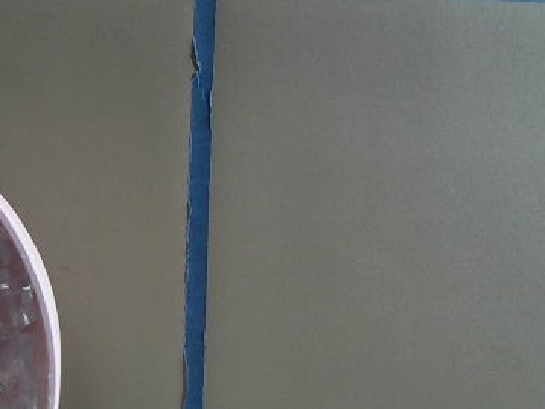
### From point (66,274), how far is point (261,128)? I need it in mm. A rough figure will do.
115 mm

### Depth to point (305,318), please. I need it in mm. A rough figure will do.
338 mm

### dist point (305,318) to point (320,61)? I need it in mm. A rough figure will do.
123 mm

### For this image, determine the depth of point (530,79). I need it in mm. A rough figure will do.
340 mm

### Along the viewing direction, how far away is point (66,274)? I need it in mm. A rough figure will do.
329 mm

